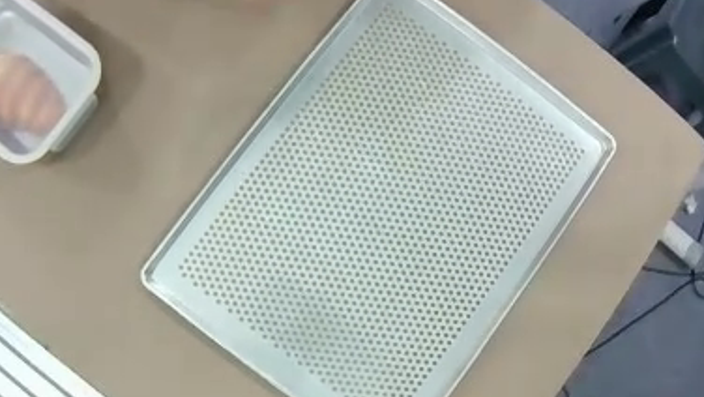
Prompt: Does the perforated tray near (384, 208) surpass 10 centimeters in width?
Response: Yes

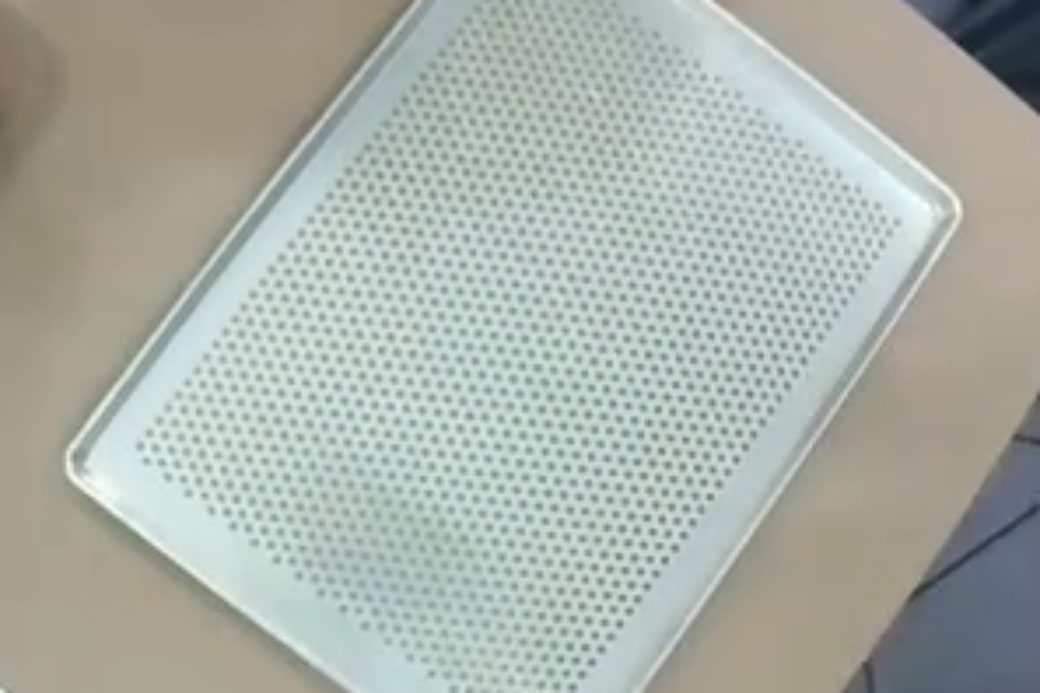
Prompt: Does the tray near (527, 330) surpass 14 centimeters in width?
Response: Yes

